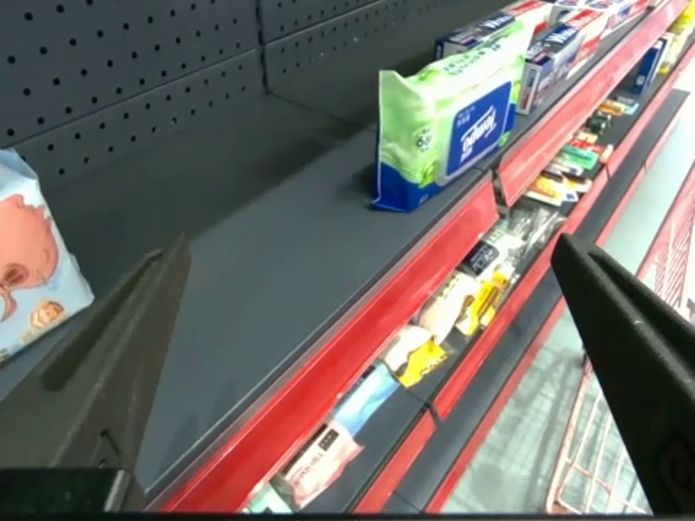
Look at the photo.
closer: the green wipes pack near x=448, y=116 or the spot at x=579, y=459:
The green wipes pack near x=448, y=116
